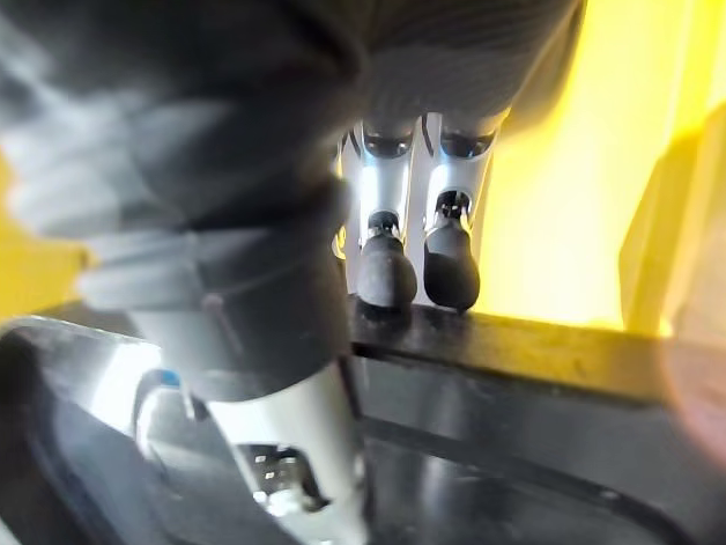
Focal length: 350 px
### how far behind pixel (x=304, y=215), depth-wise, is pixel (x=517, y=443)?
0.075 m

### how far behind pixel (x=525, y=31), depth-wise, is pixel (x=701, y=385)?
0.032 m

### how far behind pixel (x=354, y=505), depth-wise, is pixel (x=465, y=205)?
0.053 m

### How far off is pixel (x=465, y=205) from pixel (x=525, y=31)?
0.084 m

### what depth is pixel (x=486, y=15) at
0.066 m

